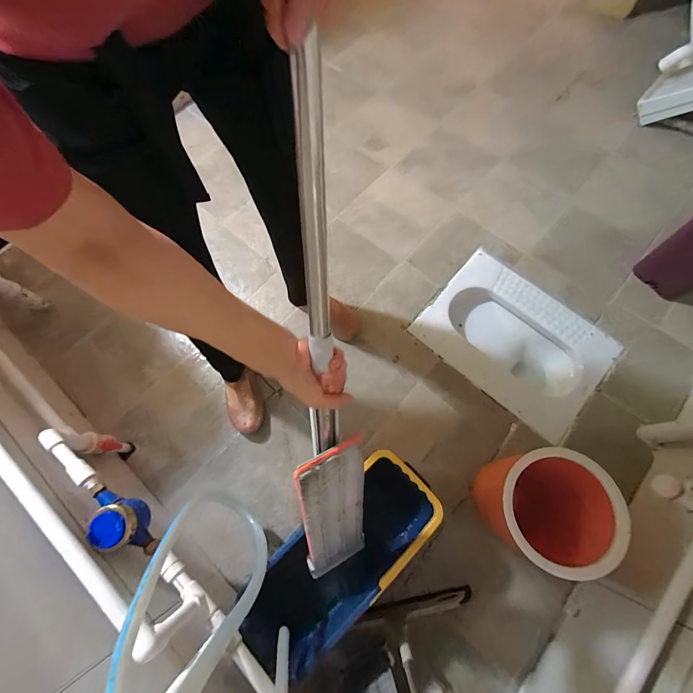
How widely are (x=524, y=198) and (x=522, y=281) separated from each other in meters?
0.474

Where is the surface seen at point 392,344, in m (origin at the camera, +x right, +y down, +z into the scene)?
(0.139, -0.007, 1.026)

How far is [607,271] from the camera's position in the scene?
1.120m

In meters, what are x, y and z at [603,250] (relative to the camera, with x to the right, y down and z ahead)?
(0.884, -0.330, 1.164)

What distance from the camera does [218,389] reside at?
0.989 meters

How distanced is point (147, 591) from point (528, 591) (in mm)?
807

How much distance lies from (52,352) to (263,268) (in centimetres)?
68.1

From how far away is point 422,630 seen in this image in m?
0.768

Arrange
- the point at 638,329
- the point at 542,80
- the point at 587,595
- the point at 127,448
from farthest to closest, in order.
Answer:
1. the point at 542,80
2. the point at 638,329
3. the point at 127,448
4. the point at 587,595

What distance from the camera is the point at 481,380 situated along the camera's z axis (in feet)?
3.201

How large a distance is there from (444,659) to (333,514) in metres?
0.482

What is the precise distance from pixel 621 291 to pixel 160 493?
4.898 ft

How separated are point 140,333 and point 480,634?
3.935 feet

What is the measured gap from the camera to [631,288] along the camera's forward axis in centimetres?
108.2

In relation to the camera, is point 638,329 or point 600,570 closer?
point 600,570

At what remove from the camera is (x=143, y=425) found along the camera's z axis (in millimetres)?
954

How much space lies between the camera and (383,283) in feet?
3.543

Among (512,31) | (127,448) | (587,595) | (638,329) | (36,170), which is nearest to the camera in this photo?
(36,170)

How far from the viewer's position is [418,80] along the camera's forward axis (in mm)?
1678

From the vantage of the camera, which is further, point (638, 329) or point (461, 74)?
point (461, 74)

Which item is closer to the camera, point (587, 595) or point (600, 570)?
point (600, 570)

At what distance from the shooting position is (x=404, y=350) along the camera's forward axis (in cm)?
101.9

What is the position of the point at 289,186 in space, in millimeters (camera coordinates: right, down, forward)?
(-99, -281, 592)
